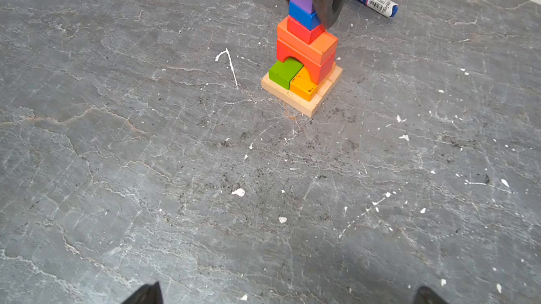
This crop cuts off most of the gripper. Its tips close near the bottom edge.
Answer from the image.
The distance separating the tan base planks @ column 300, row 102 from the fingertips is 0.240 meters.
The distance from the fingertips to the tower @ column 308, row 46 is 0.233 meters.
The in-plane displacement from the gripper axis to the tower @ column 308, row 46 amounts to 0.026 meters right and 0.047 meters up.
